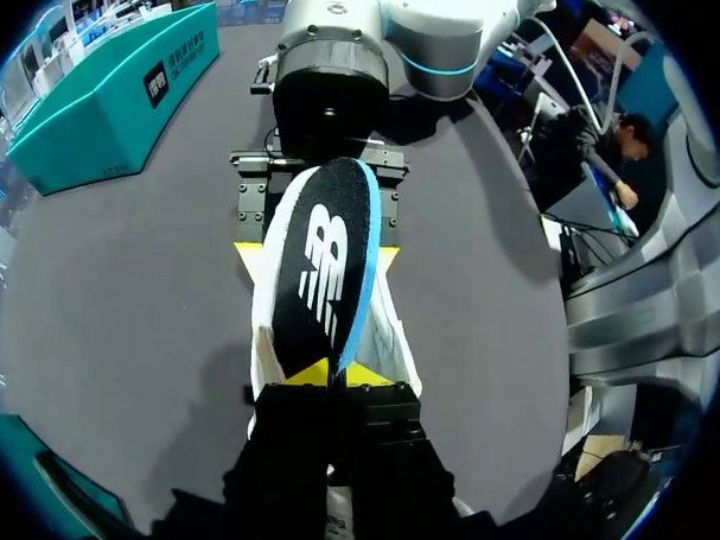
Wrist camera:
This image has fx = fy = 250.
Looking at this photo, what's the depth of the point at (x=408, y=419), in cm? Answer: 7.5
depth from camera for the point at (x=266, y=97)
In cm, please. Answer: 29.3
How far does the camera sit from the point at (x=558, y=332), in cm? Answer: 27.8
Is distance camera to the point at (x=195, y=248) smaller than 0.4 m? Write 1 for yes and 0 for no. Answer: 1
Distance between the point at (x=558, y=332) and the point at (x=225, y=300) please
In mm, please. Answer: 426
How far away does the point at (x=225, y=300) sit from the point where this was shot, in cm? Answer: 19.8
